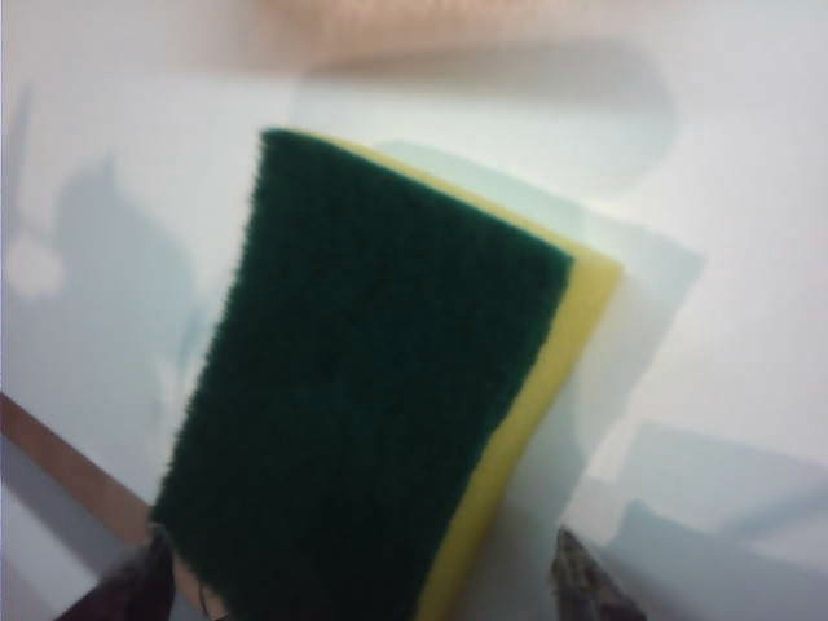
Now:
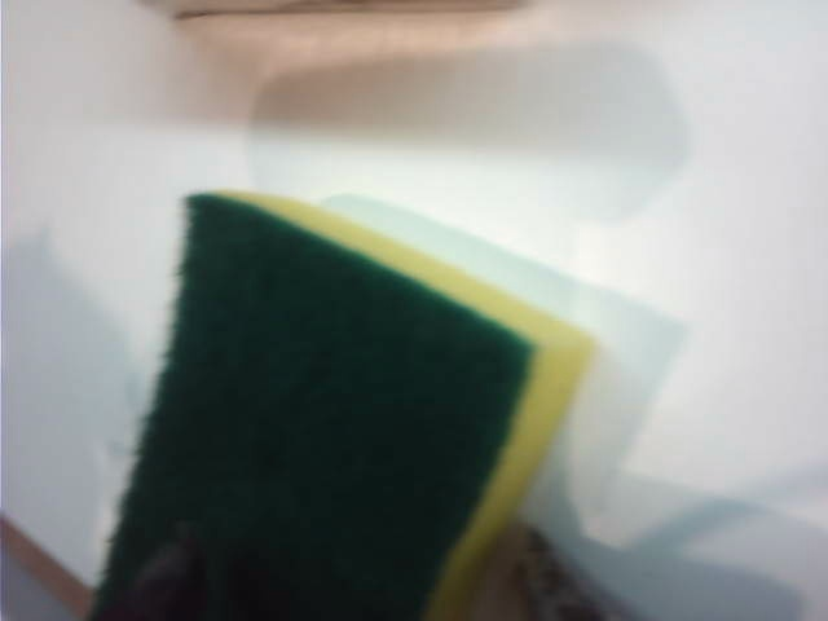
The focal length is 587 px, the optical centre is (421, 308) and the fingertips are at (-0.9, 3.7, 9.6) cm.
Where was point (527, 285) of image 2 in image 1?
[558, 219]
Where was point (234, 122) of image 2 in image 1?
[294, 74]
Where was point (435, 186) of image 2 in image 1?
[478, 133]
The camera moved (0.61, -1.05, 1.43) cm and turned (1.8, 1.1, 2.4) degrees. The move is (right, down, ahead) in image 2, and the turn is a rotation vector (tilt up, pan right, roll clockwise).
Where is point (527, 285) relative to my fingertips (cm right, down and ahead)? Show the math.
Same point in image 1: (558, 219)
Lens distortion: small
With the camera's turn undone = (558, 219) rotated by (-1.8, -1.1, -2.4) degrees = (542, 233)
Parallax in y = 233 - 285 = -52 px
Pixels from centre = 233 - 308 = -75 px
Depth = (focal length * move down - pixels from centre * move ahead) / parallax = (587 * (-1.05) - (-75) * 1.43) / (-52) = (-616.35 - (-107.25)) / (-52) = -509.1 / (-52) = 9.8 cm
Right of the camera = (x - centre x) * depth / focal length = (527 - 421) * 9.8 / 587 = 1.8 cm
Down from the camera = (y - centre y) * depth / focal length = (285 - 308) * 9.8 / 587 = -0.4 cm
Offset = (right, down, depth) - fingertips = (1.8, -0.4, 9.8) - (-0.9, 3.7, 9.6) = (2.7, -4.1, 0.2) cm
Between the fingers? no
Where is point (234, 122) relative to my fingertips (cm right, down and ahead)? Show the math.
Same point in image 1: (294, 74)
Lens distortion: small
With the camera's turn undone = (294, 74) rotated by (-1.8, -1.1, -2.4) degrees = (274, 100)
Parallax in x = 274 - 234 = 40 px
Pixels from centre = 274 - 421 = -147 px
Depth = (focal length * move right - pixels from centre * move ahead) / parallax = (587 * 0.61 - (-147) * 1.43) / 40 = (358.07 - (-210.21)) / 40 = 568.28 / 40 = 14.2 cm
Right of the camera = (x - centre x) * depth / focal length = (234 - 421) * 14.2 / 587 = -4.5 cm
Down from the camera = (y - centre y) * depth / focal length = (122 - 308) * 14.2 / 587 = -4.5 cm
Offset = (right, down, depth) - fingertips = (-4.5, -4.5, 14.2) - (-0.9, 3.7, 9.6) = (-3.6, -8.2, 4.6) cm
Between the fingers? no
